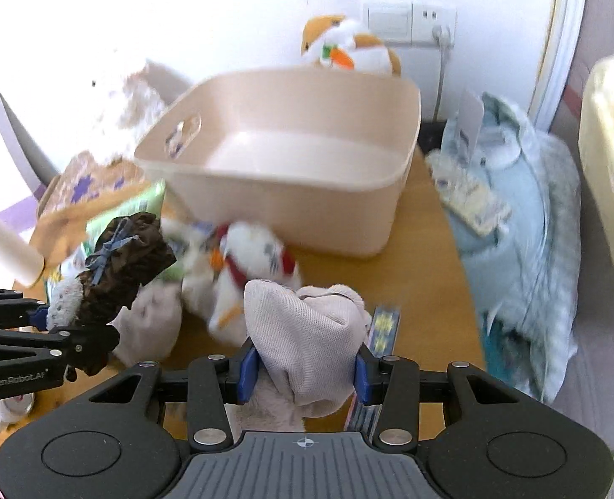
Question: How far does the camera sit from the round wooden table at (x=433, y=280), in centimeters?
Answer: Approx. 28.6 cm

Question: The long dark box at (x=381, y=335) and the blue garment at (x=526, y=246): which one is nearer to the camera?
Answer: The long dark box

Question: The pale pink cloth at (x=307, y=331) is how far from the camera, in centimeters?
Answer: Approx. 10.5 cm

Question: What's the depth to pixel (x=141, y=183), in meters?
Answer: Approx. 0.387 m

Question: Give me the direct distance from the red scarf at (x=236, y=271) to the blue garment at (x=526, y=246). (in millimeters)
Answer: Approx. 388 mm

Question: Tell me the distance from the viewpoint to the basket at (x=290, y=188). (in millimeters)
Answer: Approx. 227 mm

